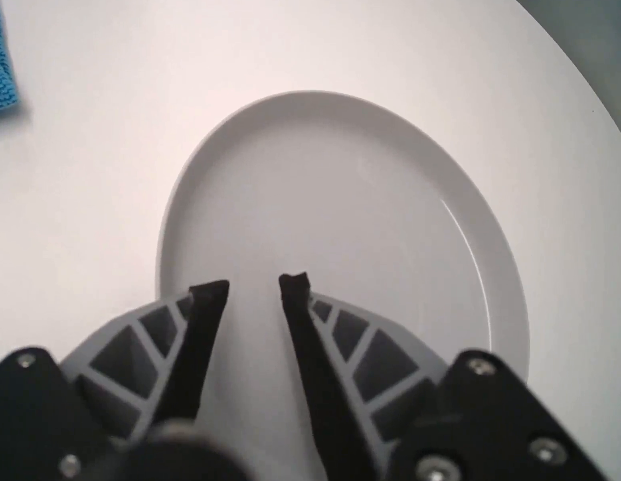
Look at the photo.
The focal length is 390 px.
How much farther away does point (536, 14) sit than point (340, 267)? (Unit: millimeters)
483mm

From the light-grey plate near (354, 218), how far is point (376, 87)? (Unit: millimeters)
101mm

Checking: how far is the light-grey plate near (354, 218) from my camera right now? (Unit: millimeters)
194mm

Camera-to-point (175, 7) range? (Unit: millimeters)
182mm

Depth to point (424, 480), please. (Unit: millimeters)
55mm

